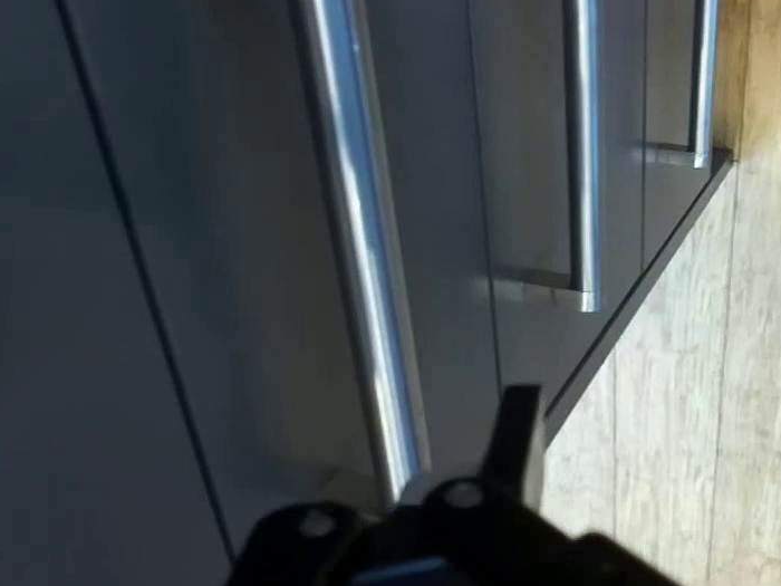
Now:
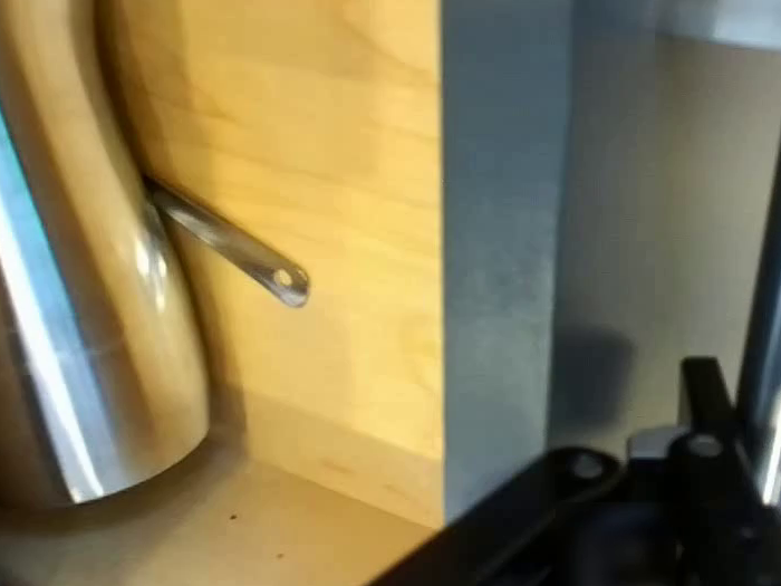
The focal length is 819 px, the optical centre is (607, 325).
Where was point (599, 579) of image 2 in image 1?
on the gripper
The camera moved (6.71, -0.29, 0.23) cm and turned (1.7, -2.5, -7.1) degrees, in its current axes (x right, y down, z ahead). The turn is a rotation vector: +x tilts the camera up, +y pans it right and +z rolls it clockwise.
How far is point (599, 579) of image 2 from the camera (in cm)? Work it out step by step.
In image 1: it moves with the camera, so can't triangulate
Estimated depth: about 12.0 cm
